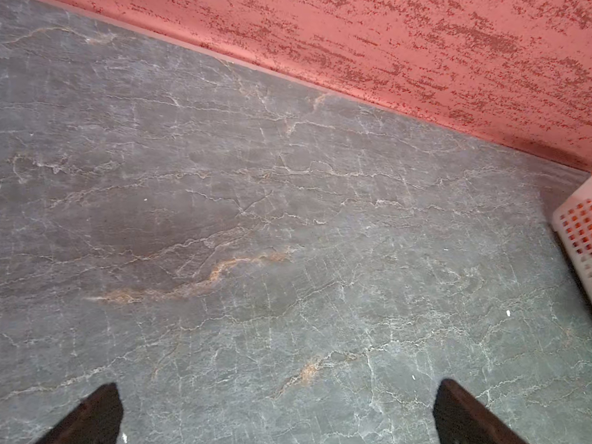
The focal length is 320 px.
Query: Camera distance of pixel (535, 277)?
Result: From the viewpoint of this photo, pixel (535, 277) is 447 mm away.
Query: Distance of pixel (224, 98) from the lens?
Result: The depth of pixel (224, 98) is 380 mm.
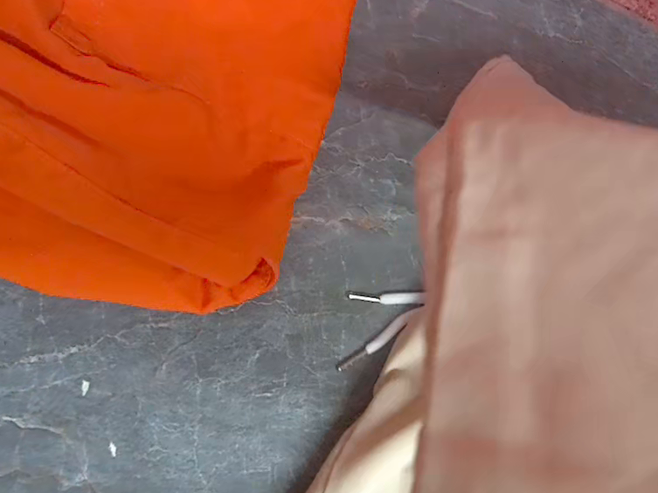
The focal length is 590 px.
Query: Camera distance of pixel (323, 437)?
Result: From the viewpoint of this photo, pixel (323, 437) is 305 mm away.
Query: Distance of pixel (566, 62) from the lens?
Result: The depth of pixel (566, 62) is 454 mm.
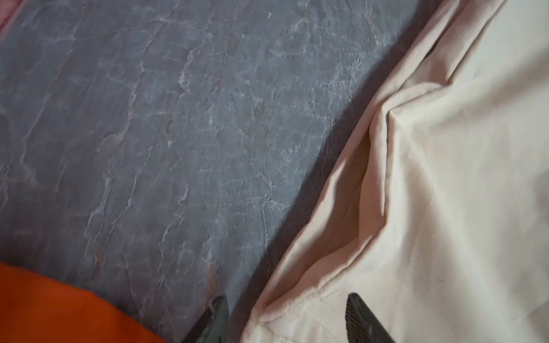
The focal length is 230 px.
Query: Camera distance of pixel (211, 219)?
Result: From the viewpoint of this photo, pixel (211, 219) is 180 mm away.
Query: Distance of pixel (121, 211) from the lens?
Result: The depth of pixel (121, 211) is 184 mm.
